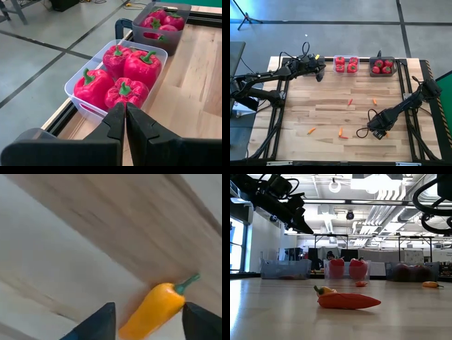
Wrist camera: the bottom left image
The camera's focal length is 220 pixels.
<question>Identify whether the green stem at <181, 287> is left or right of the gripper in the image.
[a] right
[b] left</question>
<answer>a</answer>
